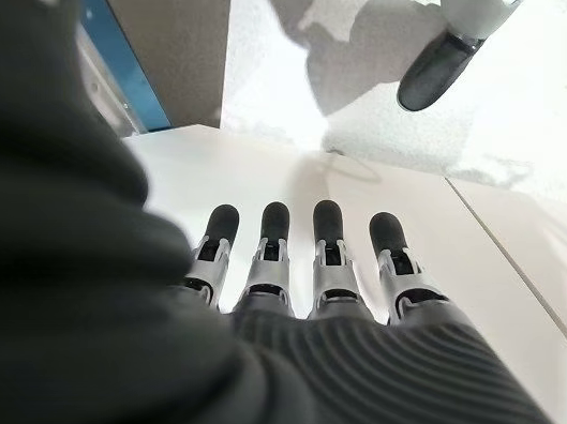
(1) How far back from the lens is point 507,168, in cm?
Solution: 51.2 cm.
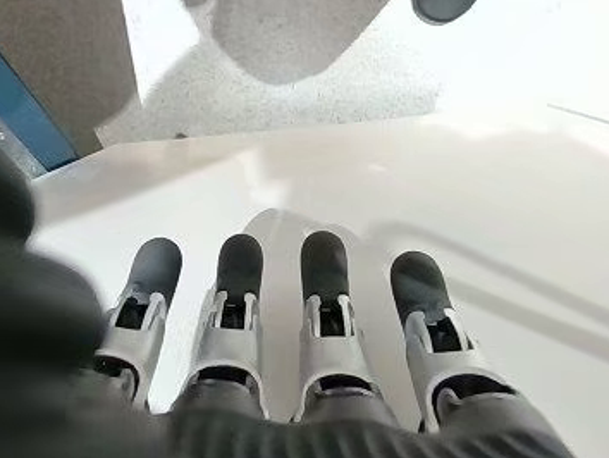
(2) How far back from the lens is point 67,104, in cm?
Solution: 56.5 cm.
